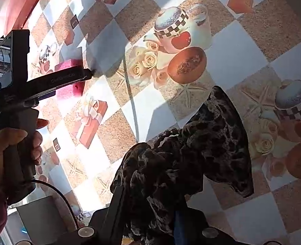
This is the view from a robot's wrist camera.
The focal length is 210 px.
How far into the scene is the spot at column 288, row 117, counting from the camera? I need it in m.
0.184 metres
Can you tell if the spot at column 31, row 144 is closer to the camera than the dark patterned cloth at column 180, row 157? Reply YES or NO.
NO
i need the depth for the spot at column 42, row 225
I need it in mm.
372 millimetres
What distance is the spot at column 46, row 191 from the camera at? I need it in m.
0.444 metres
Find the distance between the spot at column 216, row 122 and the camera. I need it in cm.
11.6 centimetres
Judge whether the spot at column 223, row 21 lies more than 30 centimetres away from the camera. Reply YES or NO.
NO
